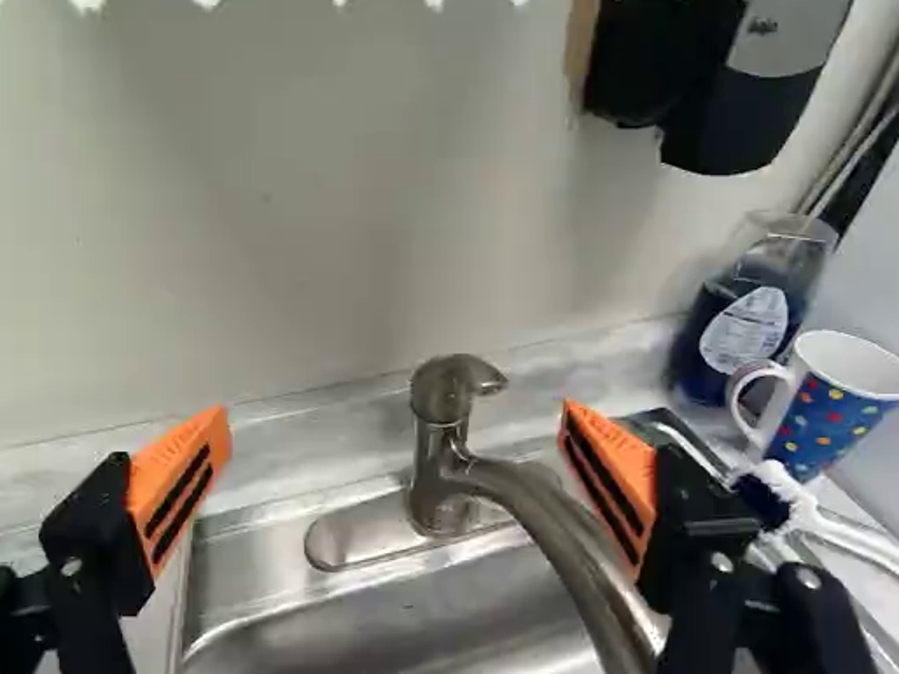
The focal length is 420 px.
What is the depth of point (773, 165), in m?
0.402
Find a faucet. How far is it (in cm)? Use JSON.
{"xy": [453, 477], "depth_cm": 30.8}
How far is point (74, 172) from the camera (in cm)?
27.0
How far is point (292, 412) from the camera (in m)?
0.414
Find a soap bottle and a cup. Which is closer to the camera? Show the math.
Soap bottle: pixel (749, 307), depth ≈ 39.5 cm
Cup: pixel (838, 384), depth ≈ 34.1 cm
Comparison: 34.1 < 39.5
Answer: cup
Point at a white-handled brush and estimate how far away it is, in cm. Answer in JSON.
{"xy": [787, 508], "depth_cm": 35.5}
